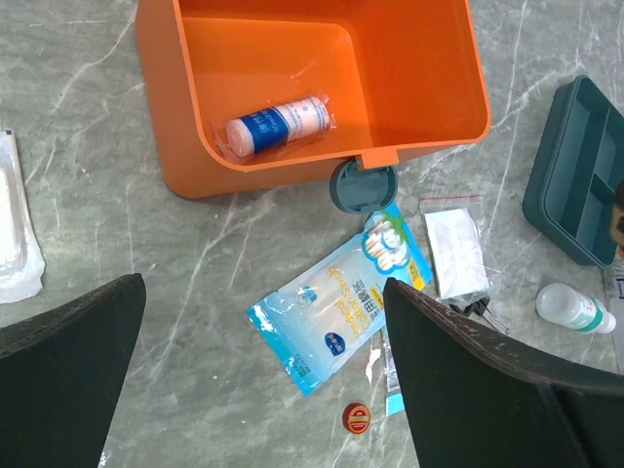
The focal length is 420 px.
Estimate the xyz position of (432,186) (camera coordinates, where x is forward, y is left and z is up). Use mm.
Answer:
(453, -125, 50)

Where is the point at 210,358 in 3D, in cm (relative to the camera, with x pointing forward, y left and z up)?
(32.1, 8.0, -9.7)

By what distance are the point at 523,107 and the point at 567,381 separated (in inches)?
21.87

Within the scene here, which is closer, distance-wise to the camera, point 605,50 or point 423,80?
point 423,80

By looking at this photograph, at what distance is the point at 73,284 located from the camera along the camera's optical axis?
0.277 m

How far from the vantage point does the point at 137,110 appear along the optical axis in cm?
30.8

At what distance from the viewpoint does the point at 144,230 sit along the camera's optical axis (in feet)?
0.997

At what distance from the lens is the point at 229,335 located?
330mm

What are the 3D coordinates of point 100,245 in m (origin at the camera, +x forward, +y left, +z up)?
(0.288, 0.150, -0.008)

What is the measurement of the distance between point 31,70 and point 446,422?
0.325 metres

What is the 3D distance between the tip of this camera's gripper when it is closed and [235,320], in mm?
197

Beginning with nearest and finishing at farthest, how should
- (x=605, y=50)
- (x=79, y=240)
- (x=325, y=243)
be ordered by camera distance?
1. (x=79, y=240)
2. (x=325, y=243)
3. (x=605, y=50)

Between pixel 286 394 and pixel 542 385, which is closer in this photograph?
pixel 542 385

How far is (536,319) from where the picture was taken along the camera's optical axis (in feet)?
1.710

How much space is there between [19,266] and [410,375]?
0.257 metres

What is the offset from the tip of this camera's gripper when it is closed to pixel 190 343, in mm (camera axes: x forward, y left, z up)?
(166, 75, -65)

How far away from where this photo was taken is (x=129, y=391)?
0.290 meters

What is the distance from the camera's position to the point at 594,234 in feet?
1.937

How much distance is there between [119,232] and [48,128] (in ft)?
0.282

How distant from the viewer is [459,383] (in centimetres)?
8.9

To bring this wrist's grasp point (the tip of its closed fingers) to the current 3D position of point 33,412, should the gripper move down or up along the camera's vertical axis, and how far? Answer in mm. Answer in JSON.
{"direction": "down", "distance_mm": 17}

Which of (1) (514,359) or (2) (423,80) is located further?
(2) (423,80)

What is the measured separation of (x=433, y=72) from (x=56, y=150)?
0.956ft

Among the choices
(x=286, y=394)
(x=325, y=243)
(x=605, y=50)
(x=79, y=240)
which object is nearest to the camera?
(x=79, y=240)

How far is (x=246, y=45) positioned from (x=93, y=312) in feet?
1.015

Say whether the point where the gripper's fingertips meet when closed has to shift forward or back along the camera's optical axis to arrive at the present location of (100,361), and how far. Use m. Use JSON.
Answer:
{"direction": "back", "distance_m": 0.039}

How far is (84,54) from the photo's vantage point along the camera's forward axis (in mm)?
292
